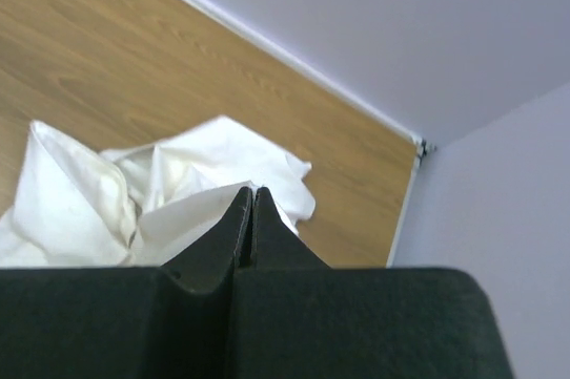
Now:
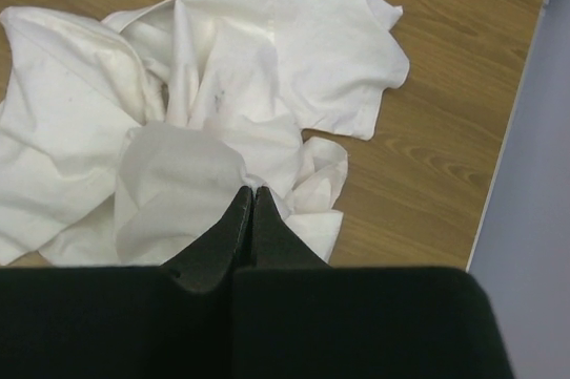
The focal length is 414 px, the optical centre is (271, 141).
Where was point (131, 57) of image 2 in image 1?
[117, 182]
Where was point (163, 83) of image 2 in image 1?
[136, 205]
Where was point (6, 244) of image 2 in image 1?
out of view
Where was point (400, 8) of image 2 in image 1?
[309, 164]
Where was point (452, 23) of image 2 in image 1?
[349, 177]
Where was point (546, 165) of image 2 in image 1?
hidden
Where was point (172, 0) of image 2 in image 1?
[152, 145]
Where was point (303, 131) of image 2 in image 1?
hidden
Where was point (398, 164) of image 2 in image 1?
hidden
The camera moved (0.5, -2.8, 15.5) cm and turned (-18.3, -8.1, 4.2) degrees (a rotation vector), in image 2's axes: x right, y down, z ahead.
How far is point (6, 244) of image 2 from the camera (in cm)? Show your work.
Match in image 1: out of view, so can't triangulate
Estimated depth ≈ 34.7 cm
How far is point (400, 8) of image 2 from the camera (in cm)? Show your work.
Match in image 1: (309, 164)
Lens distortion: small
With the camera's turn undone = (309, 164) rotated by (18.3, 8.1, -4.2) degrees = (369, 23)
Parallax in x = 369 - 400 = -31 px
Pixels from centre = 369 - 271 = 98 px
Depth = (focal length · move right - pixels from centre · move ahead) / parallax = (414 · 0.5 - 98 · 15.5) / (-31) = (207 - 1519) / (-31) = -1312 / (-31) = 42.3 cm
